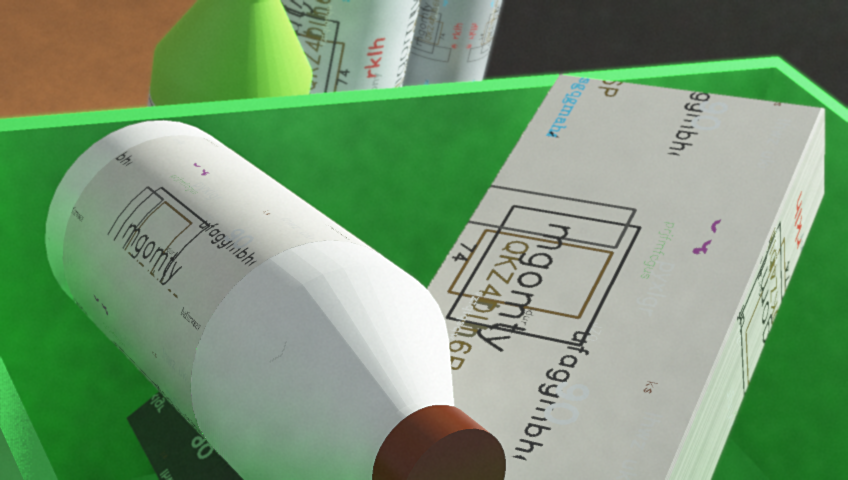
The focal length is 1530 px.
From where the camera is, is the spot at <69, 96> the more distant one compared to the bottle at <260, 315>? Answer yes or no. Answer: yes
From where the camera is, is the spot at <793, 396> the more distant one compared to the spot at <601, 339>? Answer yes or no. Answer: yes
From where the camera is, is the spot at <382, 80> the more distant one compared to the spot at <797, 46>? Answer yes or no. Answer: no
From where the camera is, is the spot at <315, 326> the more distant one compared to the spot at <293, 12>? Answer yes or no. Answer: no
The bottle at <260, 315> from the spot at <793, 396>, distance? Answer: 35.6 centimetres
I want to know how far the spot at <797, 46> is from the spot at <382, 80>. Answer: 46.8 centimetres
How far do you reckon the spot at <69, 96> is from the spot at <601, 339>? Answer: 173.5 centimetres
